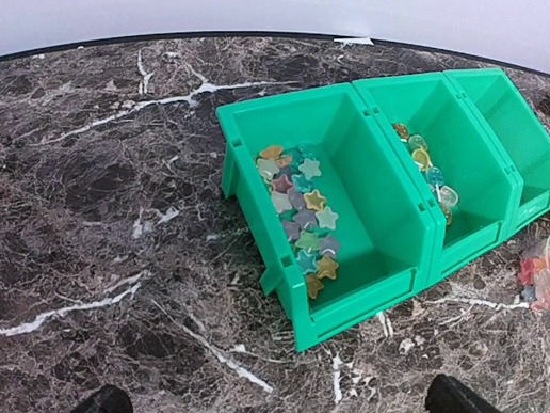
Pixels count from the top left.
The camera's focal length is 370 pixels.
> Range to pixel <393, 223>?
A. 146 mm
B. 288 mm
B. 288 mm
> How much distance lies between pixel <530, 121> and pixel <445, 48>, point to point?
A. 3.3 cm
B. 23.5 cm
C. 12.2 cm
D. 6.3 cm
B. 23.5 cm
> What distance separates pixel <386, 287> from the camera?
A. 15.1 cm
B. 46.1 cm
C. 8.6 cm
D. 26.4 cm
D. 26.4 cm
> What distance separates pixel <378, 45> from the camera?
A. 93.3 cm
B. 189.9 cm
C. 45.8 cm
C. 45.8 cm
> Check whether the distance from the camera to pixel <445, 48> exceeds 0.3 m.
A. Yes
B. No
A. Yes
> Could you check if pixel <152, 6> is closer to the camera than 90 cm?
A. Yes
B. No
A. Yes
